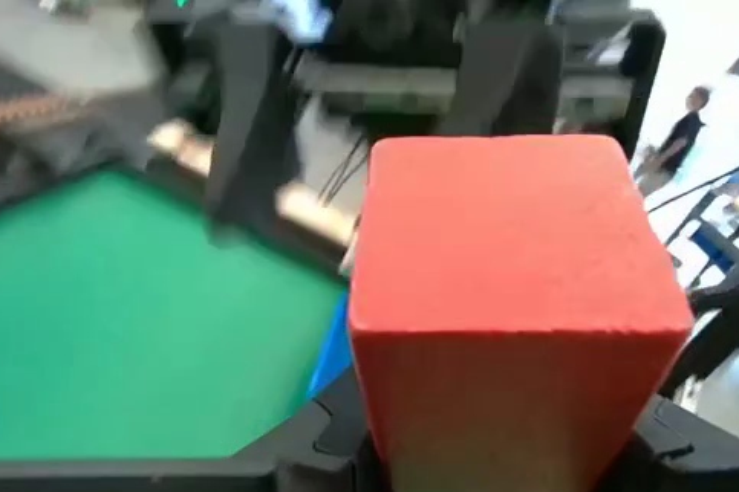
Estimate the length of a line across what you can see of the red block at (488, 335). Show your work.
Actual size: about 3.1 cm
Opposite edges: (351, 335), (687, 335)
Size in pixels = 687 - 351 = 336 px
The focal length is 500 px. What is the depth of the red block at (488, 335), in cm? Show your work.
Distance = focal length * actual size / size in pixels = 500 * 3.1 / 336 = 4.6 cm
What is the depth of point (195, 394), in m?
0.371
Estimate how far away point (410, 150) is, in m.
0.063
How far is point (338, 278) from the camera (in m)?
0.587
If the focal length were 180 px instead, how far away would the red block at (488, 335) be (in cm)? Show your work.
Distance = focal length * actual size / size in pixels = 180 * 3.1 / 336 = 1.7 cm
